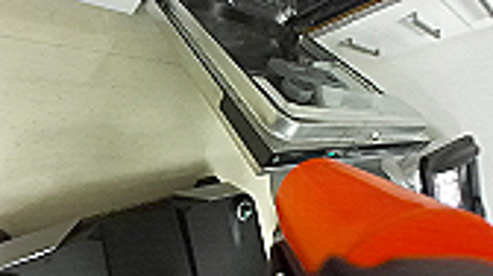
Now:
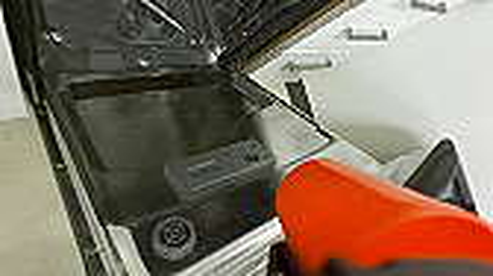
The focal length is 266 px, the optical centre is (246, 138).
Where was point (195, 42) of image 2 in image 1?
[271, 1]
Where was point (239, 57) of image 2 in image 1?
[307, 21]
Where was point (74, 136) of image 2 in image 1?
[200, 21]
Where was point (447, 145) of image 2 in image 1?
[470, 138]
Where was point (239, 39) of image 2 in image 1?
[311, 5]
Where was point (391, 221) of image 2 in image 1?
on the gripper
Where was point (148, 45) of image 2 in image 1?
out of view
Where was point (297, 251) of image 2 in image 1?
on the gripper
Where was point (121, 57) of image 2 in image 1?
out of view
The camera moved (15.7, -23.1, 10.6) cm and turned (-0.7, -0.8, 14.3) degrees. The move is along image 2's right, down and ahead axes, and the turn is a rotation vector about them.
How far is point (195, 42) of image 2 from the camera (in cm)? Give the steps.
Same point in image 1: (271, 1)
Lens distortion: small
Corrected for the turn = (271, 1) rotated by (0.7, 0.8, -14.3) degrees = (240, -6)
Disparity in y = -6 − 42 = -48 px
Pixels from centre = -6 − 138 = -144 px
Depth = (focal length × move down − pixels from centre × move ahead) / disparity = (266 × (-23.1) − (-144) × 10.6) / (-48) = (-6144.6 − (-1526.4)) / (-48) = -4618.2 / (-48) = 96.2 cm
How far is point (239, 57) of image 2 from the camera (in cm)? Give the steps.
Same point in image 1: (307, 21)
Lens distortion: small
Corrected for the turn = (307, 21) rotated by (0.7, 0.8, -14.3) degrees = (280, 5)
Disparity in y = 5 − 57 = -52 px
Pixels from centre = 5 − 138 = -133 px
Depth = (focal length × move down − pixels from centre × move ahead) / disparity = (266 × (-23.1) − (-133) × 10.6) / (-52) = (-6144.6 − (-1409.8)) / (-52) = -4734.8 / (-52) = 91.1 cm
